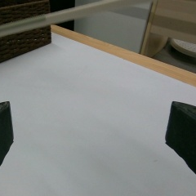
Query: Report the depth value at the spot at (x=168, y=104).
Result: 13.7 inches
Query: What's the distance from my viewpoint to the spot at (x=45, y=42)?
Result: 19.9 inches
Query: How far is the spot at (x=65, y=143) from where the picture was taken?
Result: 10.3 inches
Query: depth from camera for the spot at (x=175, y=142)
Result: 3.7 inches
